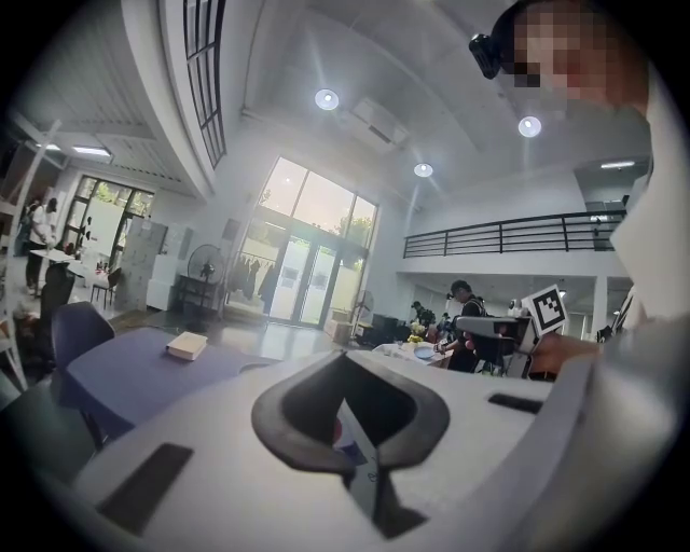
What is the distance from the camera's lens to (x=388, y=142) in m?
4.34

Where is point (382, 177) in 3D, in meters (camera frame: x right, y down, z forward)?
(1.514, -4.105, 6.435)

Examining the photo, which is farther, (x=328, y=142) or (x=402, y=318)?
(x=402, y=318)

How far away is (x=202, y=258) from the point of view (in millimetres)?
3040

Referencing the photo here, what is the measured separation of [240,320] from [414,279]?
7.86 m

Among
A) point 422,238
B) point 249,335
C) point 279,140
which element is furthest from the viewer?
point 422,238

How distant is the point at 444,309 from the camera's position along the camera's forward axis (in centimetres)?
975.1

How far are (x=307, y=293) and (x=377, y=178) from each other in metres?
5.59

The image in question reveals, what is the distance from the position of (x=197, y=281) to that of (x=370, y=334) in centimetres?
596.4

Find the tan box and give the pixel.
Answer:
(185, 346)

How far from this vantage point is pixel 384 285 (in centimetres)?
735.9

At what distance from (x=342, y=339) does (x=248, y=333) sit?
310.1 cm

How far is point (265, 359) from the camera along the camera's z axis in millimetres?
1233

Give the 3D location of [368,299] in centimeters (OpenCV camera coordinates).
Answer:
(86.2, 114.6, 663.7)

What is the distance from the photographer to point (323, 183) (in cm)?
646.9

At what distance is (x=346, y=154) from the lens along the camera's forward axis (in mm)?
5691

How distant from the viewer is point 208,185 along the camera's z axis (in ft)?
11.51
